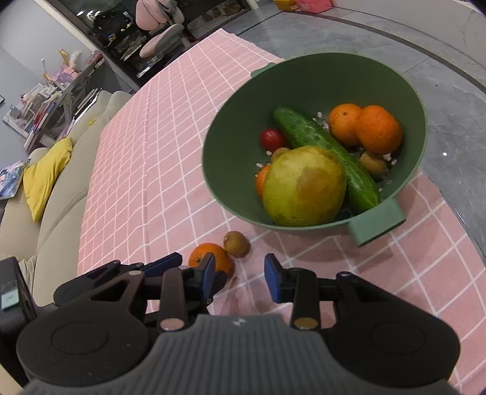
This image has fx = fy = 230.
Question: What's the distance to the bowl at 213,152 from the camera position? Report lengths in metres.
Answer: Its depth is about 0.215 m.

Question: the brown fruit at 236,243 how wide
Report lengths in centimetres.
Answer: Probably around 3.1 cm.

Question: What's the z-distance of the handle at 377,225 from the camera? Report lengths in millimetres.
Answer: Close to 106 mm.

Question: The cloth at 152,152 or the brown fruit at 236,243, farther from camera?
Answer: That would be the cloth.

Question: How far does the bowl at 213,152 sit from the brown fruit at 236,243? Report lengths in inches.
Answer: Best guess: 3.6 in.

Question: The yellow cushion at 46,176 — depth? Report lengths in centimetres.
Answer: It's 91.4 cm away.

